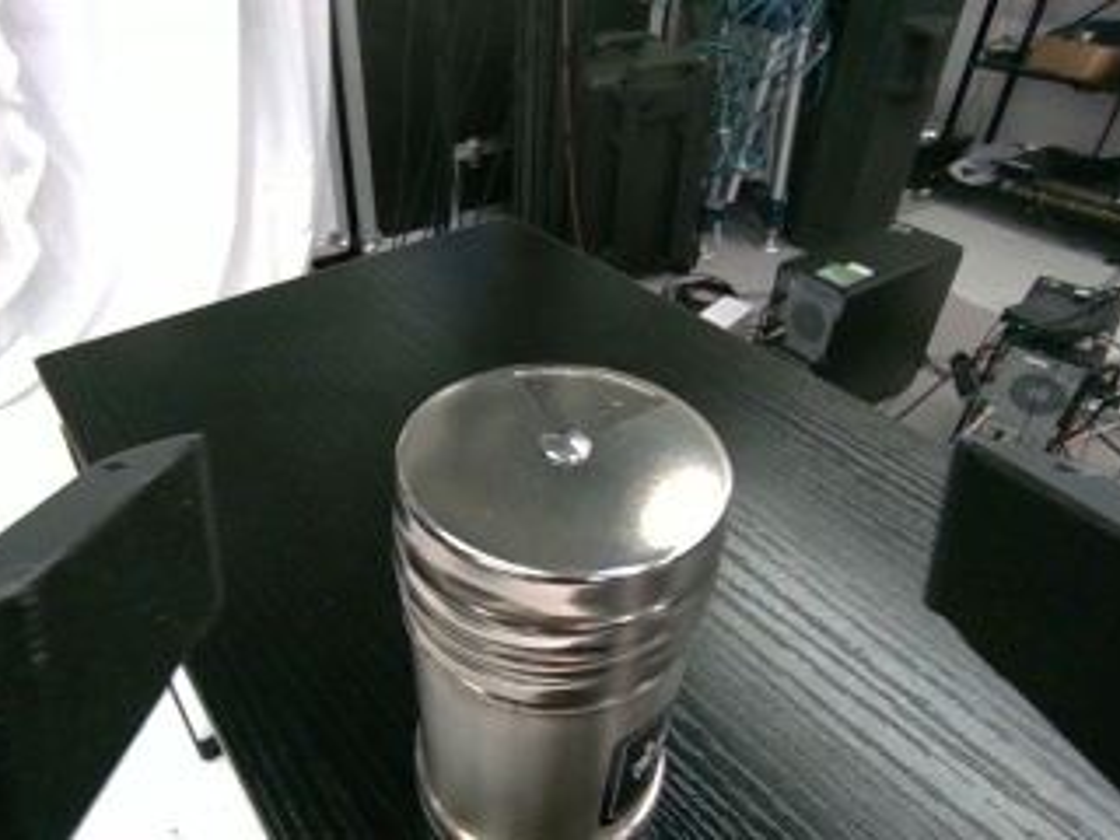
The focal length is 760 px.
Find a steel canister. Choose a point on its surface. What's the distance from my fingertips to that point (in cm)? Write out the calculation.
Where the fingertips would meet: pixel (560, 462), depth ≈ 11.2 cm
Steel canister: pixel (561, 593), depth ≈ 7.7 cm
Ahead = object depth − fingertip depth = 7.7 − 11.2 = -3.5 cm
Right of the fingertips ≈ -0.3 cm
Down from the fingertips ≈ 1.1 cm
Straight-line distance = √(ahead² + right² + down²) = √((-3.5)² + (-0.3)² + 1.1²) = 3.7 cm
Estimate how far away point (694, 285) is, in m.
2.168
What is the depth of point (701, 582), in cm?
8.5
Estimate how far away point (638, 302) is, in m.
0.285
